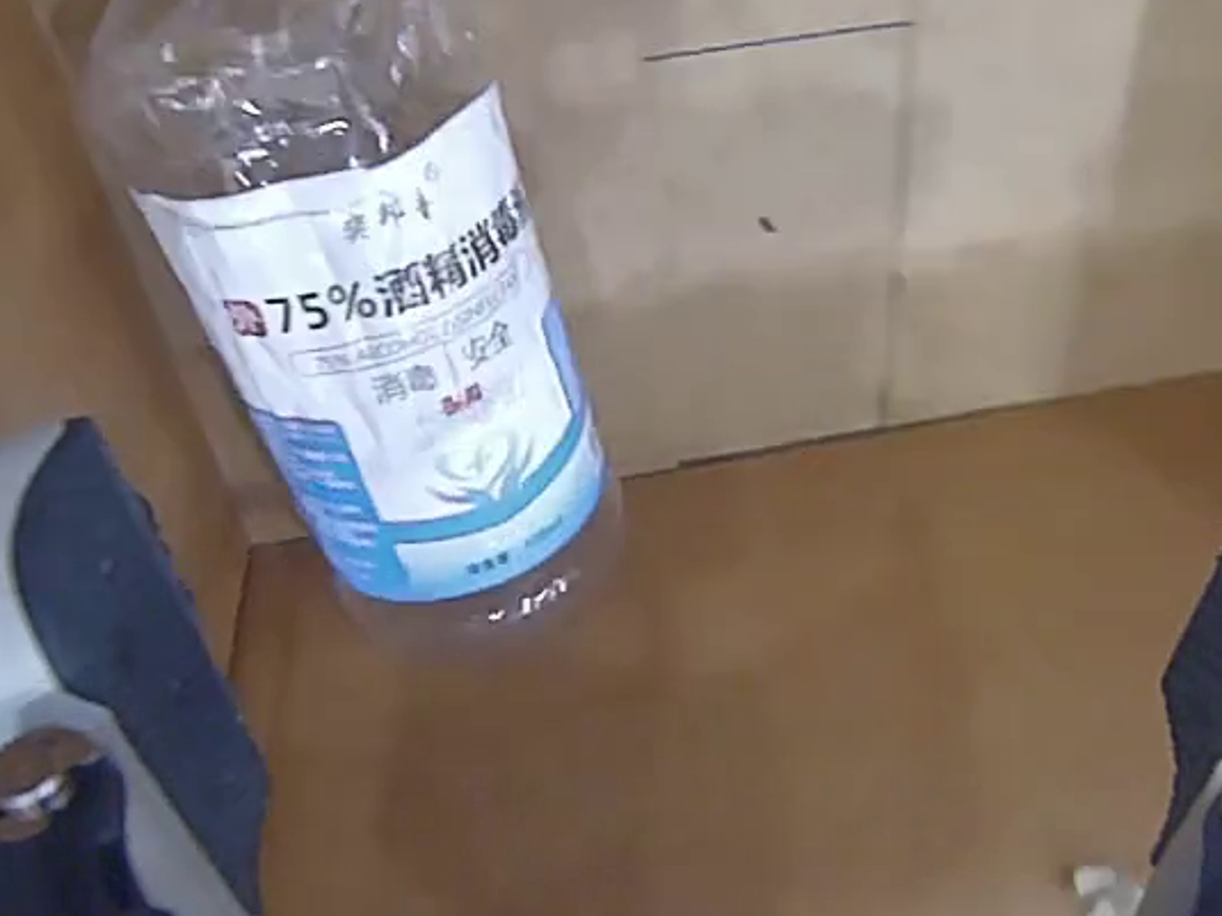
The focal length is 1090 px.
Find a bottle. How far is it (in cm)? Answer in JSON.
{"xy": [295, 106], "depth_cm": 16.7}
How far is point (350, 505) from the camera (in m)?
0.21
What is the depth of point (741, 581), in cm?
24.2
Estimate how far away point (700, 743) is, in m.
0.21
